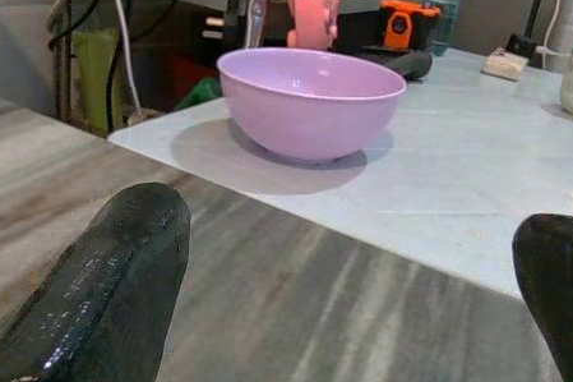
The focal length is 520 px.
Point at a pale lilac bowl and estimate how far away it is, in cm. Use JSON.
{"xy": [309, 105], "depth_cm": 34.2}
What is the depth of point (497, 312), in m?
0.259
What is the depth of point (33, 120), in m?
0.390
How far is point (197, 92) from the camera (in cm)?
63.0
